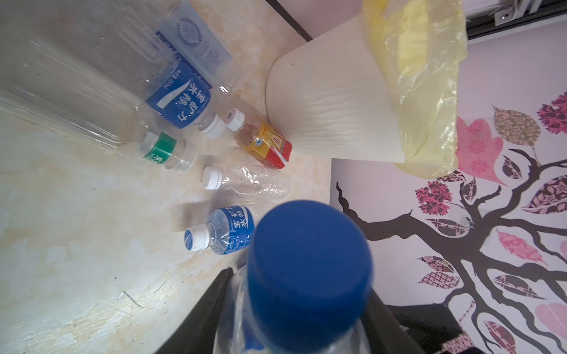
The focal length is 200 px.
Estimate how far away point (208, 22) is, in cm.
30.6
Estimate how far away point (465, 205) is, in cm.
49.1
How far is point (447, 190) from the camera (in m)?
0.514
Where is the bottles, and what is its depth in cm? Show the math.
Position in the image: (178, 101)
Endpoints: (125, 88), (159, 39)
Size in the image = √((159 - 125)² + (88 - 39)²) = 60 px
Actual size ≈ 6.3 cm
Depth = focal length × actual size / size in the image = 200 × 6.3 / 60 = 21.0 cm
